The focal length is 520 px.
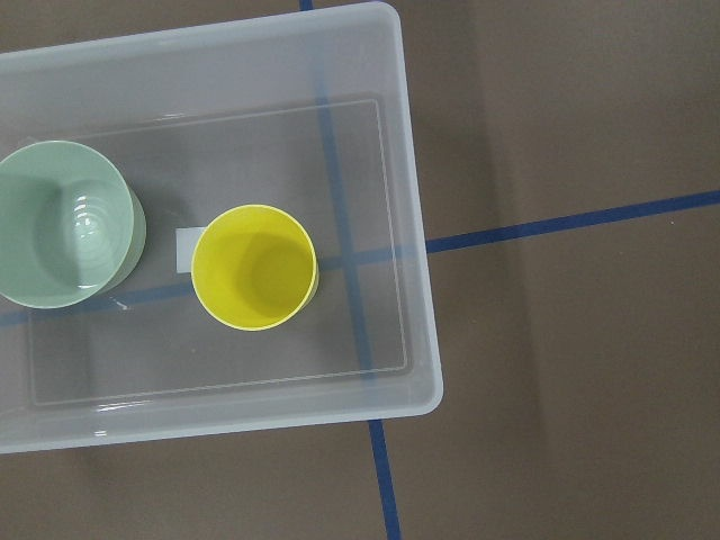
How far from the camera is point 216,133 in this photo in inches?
16.22

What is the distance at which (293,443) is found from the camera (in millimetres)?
389

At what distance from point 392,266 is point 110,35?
0.297 metres

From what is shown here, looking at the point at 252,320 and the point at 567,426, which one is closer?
the point at 252,320

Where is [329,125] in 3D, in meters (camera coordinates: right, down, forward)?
(-0.024, -0.115, 0.407)

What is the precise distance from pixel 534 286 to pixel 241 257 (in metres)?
0.217

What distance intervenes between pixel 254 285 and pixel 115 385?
13.2 cm

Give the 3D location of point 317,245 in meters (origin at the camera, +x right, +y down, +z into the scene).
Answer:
(-0.033, -0.021, 0.400)

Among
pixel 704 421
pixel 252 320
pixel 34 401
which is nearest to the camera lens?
pixel 252 320

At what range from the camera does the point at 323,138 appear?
40.7 centimetres

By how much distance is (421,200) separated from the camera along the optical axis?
39.9 cm

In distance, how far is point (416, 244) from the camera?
301mm

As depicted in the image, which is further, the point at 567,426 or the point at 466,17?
the point at 466,17

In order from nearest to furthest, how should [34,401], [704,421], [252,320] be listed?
[252,320] → [704,421] → [34,401]

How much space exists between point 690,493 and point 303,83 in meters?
0.406

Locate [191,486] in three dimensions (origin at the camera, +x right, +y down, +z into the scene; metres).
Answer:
(-0.126, 0.159, 0.390)

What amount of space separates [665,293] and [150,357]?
0.388 m

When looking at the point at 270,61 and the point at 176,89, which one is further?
the point at 176,89

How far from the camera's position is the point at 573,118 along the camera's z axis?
0.398m

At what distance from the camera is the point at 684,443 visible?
0.372 m

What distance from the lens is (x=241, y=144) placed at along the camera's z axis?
1.346ft

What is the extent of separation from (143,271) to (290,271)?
116 millimetres

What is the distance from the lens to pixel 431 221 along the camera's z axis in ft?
1.304
